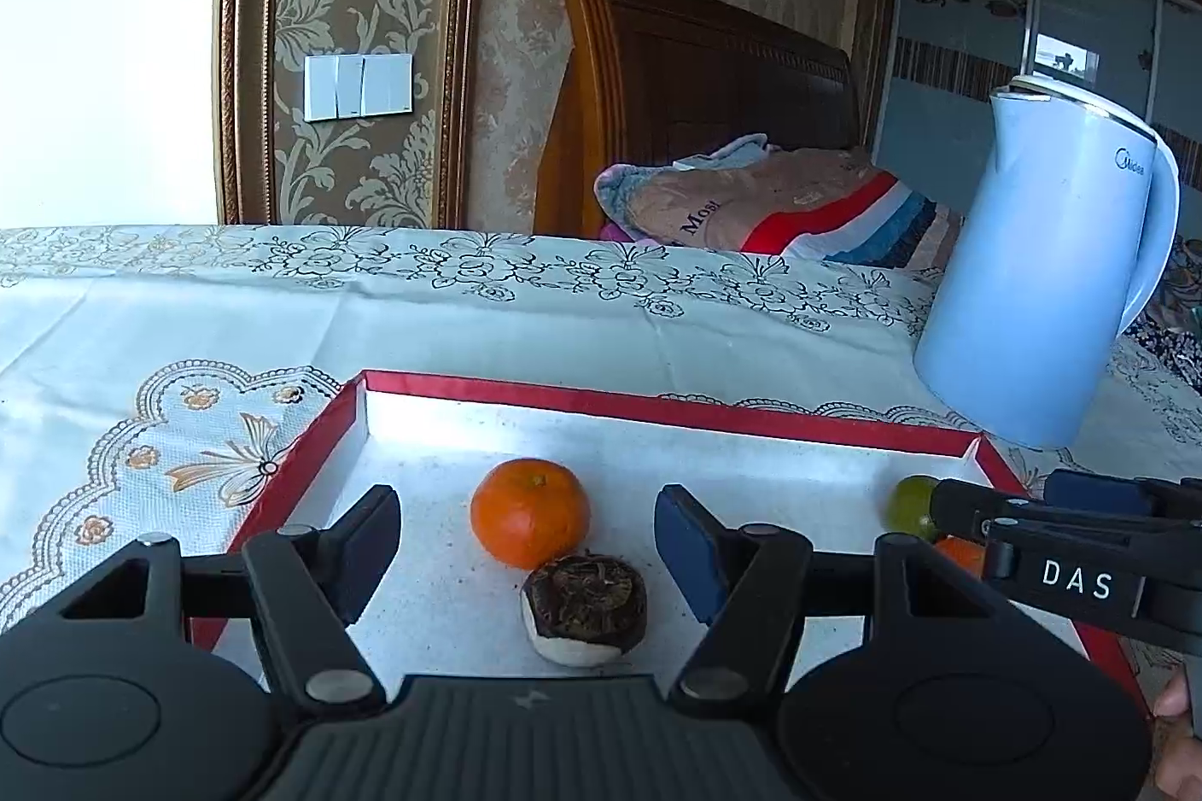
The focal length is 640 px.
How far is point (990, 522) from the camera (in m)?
0.145
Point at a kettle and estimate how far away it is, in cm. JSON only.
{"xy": [1064, 248], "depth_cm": 28.9}
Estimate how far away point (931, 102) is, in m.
2.839
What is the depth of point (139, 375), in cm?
31.1
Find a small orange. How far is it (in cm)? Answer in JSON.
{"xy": [528, 514], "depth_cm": 21.6}
